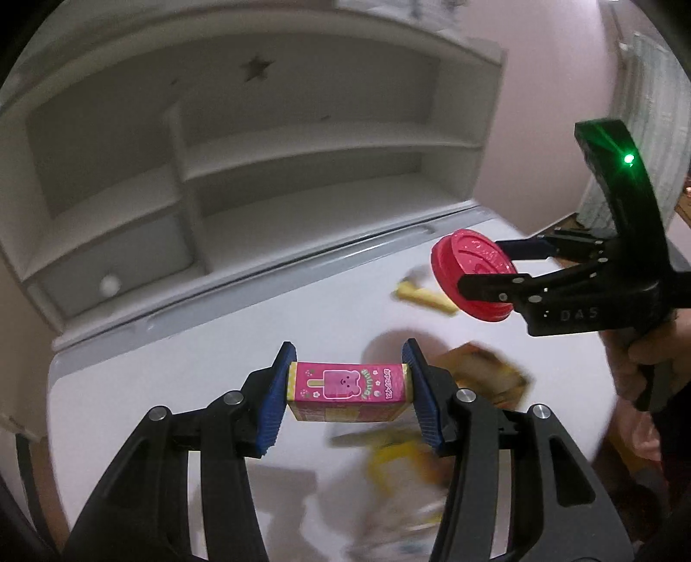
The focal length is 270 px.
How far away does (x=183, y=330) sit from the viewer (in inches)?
9.65

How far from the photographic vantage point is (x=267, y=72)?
0.280m

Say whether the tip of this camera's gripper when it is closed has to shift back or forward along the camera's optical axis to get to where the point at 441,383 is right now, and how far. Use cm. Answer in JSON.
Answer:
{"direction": "back", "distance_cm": 4.5}

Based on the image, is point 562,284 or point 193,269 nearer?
point 562,284

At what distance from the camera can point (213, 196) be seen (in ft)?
1.212

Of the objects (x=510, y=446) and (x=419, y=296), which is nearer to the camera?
(x=510, y=446)

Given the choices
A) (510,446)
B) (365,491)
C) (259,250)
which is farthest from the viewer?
(259,250)

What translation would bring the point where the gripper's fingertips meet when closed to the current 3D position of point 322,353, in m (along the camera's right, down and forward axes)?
(-0.022, 0.034, 0.116)

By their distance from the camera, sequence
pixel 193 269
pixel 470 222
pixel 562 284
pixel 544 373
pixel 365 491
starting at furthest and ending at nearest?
pixel 470 222 → pixel 193 269 → pixel 544 373 → pixel 365 491 → pixel 562 284

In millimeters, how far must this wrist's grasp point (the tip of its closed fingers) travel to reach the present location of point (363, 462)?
120

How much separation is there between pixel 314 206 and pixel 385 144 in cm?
15.9

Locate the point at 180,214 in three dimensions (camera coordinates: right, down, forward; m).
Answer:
(-0.178, -0.072, 0.240)

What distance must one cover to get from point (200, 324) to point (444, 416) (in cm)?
26.1

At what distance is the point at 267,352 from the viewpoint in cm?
24.2

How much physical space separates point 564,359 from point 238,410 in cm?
37.0

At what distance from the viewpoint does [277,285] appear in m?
0.302

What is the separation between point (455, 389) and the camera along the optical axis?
0.083m

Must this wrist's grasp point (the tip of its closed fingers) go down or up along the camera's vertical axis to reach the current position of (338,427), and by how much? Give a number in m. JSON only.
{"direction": "down", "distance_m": 0.086}

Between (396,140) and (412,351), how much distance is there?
34.1 centimetres

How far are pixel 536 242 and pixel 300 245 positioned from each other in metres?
0.281

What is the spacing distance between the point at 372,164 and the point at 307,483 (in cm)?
52.2

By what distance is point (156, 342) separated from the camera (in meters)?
0.229

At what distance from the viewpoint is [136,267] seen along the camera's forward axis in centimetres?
24.5

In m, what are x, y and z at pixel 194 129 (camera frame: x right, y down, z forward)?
(-0.212, -0.212, 0.282)

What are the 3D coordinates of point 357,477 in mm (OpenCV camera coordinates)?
(9, 153, 168)

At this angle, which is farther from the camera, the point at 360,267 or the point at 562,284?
the point at 360,267

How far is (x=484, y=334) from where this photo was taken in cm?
27.5
